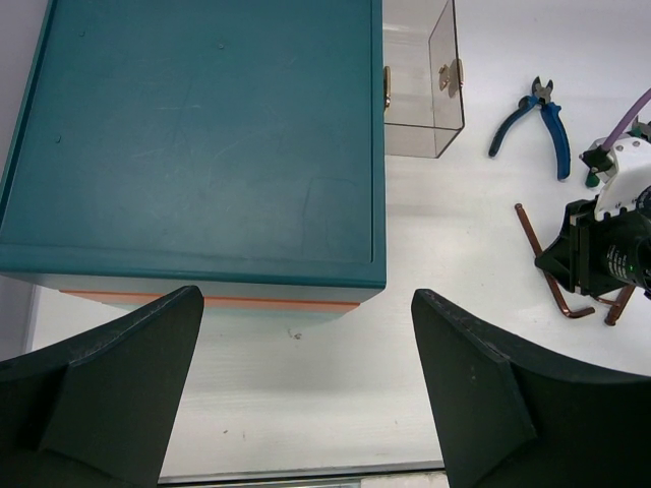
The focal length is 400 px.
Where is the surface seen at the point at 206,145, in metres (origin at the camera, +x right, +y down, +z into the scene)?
(-0.070, -0.064, 0.242)

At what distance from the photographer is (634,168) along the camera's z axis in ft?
1.129

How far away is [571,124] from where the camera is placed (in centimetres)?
55.0

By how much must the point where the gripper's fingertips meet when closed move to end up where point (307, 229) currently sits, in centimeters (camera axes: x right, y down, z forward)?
(-0.2, -3.0, 8.6)

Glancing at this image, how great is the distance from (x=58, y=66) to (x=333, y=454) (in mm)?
413

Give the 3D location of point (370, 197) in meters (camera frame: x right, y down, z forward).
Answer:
(0.030, -0.033, 0.244)

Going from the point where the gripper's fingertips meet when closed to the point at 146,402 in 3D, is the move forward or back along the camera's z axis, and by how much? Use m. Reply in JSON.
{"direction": "back", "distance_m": 0.046}

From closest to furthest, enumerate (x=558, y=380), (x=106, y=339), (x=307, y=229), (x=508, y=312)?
1. (x=558, y=380)
2. (x=106, y=339)
3. (x=307, y=229)
4. (x=508, y=312)

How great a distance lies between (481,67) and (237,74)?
1.447ft

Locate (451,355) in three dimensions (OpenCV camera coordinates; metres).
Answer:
(0.036, 0.029, 0.110)

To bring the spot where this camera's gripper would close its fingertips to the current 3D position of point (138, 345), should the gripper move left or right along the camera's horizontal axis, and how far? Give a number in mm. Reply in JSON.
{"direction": "left", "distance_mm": 40}

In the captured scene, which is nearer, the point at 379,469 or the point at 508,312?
the point at 379,469

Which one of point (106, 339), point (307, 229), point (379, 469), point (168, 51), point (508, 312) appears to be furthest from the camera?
point (508, 312)

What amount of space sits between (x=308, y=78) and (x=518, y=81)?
43.6cm

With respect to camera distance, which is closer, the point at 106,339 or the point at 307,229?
the point at 106,339

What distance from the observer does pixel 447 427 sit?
114 millimetres

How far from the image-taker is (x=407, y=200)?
0.499 m

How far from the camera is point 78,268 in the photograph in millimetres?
216

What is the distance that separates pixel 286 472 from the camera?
0.411m

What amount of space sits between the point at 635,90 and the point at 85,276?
73.4 centimetres

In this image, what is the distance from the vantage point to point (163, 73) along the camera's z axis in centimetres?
25.2

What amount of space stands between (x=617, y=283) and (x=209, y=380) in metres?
0.436

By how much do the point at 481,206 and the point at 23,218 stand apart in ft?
1.542

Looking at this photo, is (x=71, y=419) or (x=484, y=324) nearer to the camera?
(x=71, y=419)

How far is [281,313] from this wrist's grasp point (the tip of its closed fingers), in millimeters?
308

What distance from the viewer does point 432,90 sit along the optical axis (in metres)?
0.542

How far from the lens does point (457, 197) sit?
1.660 ft
